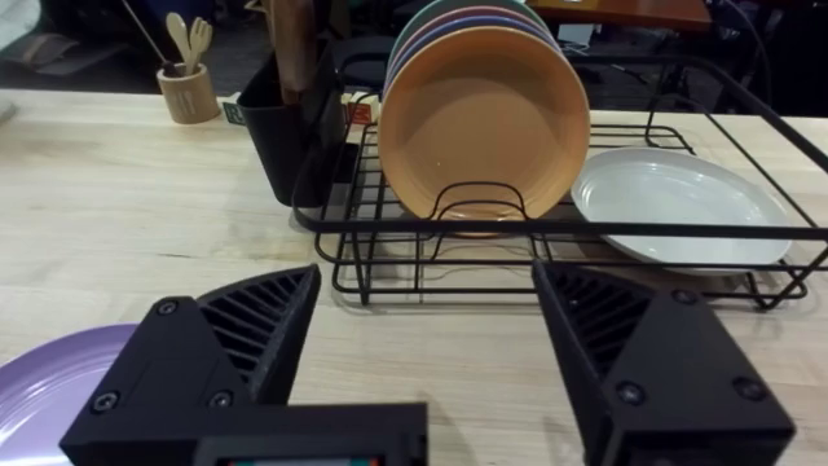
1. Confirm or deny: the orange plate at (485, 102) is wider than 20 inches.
No.
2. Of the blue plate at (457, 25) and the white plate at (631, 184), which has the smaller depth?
The blue plate.
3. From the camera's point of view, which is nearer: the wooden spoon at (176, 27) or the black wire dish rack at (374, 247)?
The black wire dish rack.
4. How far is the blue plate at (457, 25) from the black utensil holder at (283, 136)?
About 6.4 inches.
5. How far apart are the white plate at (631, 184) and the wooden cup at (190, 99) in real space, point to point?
About 20.6 inches.
